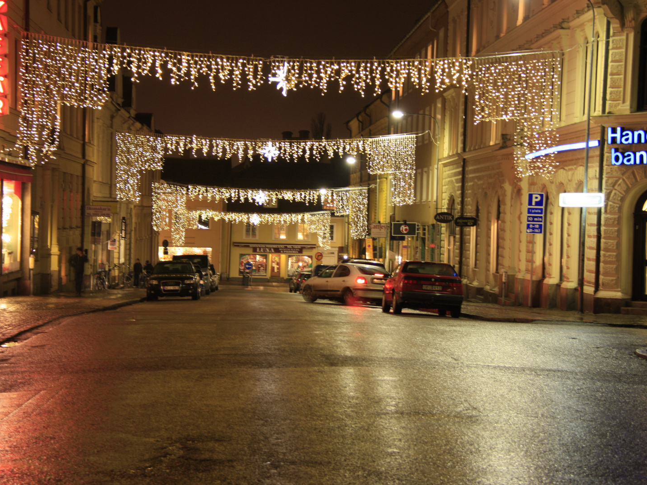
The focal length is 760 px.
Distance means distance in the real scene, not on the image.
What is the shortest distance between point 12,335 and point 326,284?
14.8m

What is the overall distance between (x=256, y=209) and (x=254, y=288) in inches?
888

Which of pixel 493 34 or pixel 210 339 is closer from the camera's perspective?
pixel 210 339

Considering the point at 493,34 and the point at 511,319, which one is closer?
the point at 511,319

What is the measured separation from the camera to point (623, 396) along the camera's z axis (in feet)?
30.7

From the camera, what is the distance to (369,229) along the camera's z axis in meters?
56.7

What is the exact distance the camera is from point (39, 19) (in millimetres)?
25987

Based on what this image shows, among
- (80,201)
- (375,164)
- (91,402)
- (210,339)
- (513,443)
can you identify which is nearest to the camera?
(513,443)

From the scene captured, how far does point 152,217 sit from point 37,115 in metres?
34.3

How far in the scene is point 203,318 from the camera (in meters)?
18.4

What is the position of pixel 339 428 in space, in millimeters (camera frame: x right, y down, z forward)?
(152, 1771, 7287)

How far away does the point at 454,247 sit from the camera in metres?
38.2

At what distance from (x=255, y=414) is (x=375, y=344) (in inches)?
237

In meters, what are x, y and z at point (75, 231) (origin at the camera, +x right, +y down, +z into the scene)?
(-10.77, -0.48, 33.04)

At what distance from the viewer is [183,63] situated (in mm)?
18729

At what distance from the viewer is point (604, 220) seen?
22.0 m

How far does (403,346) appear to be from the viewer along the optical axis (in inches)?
521

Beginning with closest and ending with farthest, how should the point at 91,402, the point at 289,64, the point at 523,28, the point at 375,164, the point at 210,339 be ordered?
the point at 91,402 → the point at 210,339 → the point at 289,64 → the point at 523,28 → the point at 375,164

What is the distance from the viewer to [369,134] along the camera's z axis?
6248 centimetres

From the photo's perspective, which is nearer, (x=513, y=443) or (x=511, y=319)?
(x=513, y=443)

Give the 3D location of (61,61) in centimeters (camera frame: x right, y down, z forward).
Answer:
(-759, -524, 2204)

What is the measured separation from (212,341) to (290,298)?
2002 cm

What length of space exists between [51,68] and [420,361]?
15975 millimetres
